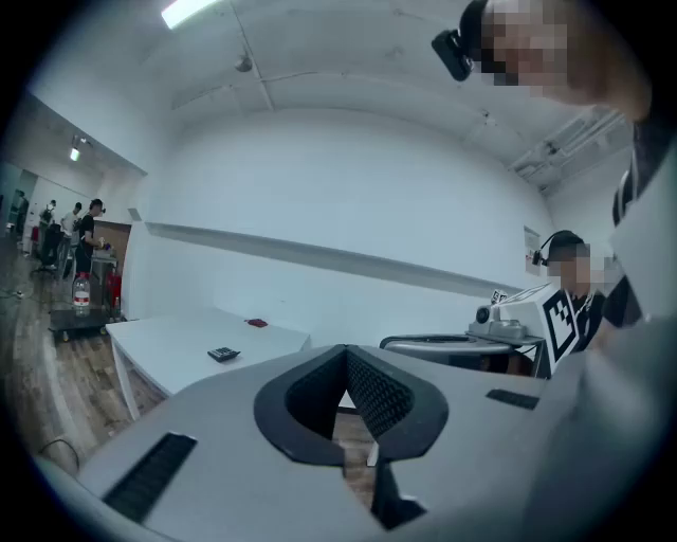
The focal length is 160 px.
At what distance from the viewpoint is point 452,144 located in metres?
0.826

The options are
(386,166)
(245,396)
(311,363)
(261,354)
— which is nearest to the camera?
(245,396)

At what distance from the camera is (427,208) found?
0.853 m

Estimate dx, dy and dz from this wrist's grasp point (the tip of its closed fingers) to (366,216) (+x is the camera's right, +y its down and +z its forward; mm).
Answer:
(141, -357, 761)

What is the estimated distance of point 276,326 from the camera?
3.398ft

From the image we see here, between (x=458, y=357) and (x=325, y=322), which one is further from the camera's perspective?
(x=325, y=322)

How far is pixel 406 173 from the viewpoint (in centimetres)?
84.4

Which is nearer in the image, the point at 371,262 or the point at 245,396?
the point at 245,396

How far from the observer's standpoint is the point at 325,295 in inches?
39.86

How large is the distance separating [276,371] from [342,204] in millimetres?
911

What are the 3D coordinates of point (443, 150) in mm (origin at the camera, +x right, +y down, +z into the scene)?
(713, -822, 833)

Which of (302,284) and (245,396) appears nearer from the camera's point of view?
(245,396)

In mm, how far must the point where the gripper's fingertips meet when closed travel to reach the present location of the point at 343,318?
931

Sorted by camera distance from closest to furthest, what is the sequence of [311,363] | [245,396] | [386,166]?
[245,396]
[311,363]
[386,166]

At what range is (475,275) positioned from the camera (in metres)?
0.864

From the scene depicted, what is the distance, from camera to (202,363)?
1.570ft

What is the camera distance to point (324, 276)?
1.012 metres

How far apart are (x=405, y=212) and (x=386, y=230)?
161 mm

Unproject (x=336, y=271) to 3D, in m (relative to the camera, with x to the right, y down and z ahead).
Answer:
(-0.020, 0.010, 1.006)

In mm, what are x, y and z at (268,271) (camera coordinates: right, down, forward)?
(-495, 11, 1044)

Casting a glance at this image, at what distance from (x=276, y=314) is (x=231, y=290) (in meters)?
0.417

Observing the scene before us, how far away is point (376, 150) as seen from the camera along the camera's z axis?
0.843 m

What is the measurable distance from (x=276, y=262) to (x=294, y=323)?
43.4 cm

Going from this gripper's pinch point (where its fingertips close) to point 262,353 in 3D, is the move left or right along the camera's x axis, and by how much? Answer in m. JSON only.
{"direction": "left", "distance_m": 0.397}

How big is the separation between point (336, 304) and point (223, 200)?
1118 millimetres

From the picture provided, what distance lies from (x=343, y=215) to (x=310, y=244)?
0.249 meters

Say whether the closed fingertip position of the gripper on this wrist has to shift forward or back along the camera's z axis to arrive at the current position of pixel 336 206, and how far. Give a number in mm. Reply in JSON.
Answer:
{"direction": "forward", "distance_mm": 770}
